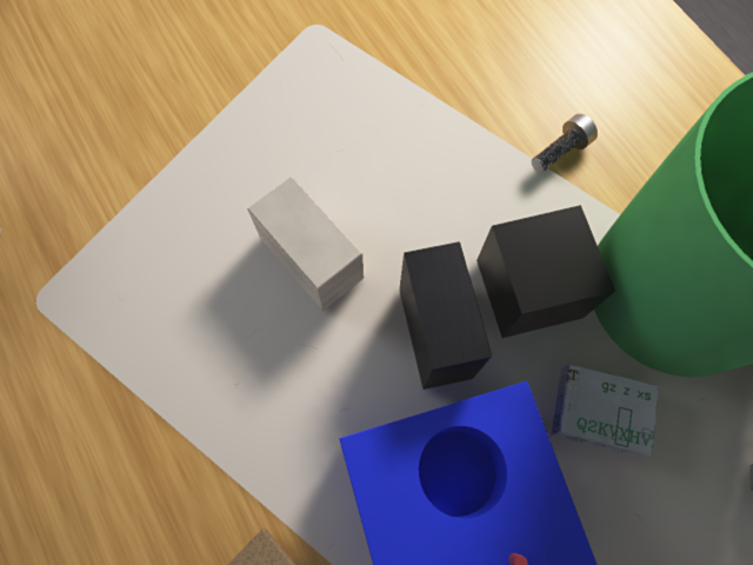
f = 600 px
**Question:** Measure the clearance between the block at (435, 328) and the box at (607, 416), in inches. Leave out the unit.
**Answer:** 2

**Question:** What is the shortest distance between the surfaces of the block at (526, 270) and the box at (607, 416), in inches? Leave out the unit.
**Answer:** 1

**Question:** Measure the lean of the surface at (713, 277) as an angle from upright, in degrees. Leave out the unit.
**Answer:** 1

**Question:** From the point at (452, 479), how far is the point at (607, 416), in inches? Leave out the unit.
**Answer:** 4

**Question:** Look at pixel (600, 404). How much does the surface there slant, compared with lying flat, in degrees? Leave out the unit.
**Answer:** 0

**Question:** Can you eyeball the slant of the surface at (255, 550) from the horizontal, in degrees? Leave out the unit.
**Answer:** 14

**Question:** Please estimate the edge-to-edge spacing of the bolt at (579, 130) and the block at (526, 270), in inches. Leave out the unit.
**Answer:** 2

